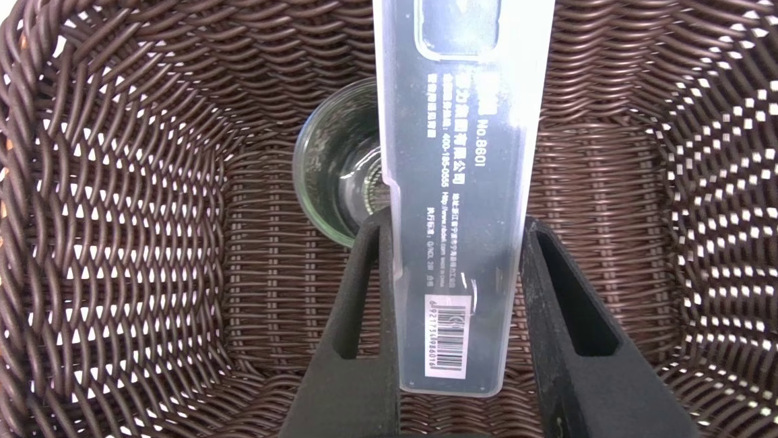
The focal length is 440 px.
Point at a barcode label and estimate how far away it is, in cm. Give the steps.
Position in the image: (447, 308)
Edge pixels: (426, 336), (468, 337)
Size in pixels = sqrt((468 - 426)^2 + (337 - 336)^2) = 42 px
True size: about 1.6 cm
Distance from the camera = focal length * true size / size in pixels = 440 * 1.6 / 42 = 16.8 cm
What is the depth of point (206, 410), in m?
0.193
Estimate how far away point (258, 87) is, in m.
0.208
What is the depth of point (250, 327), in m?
0.229
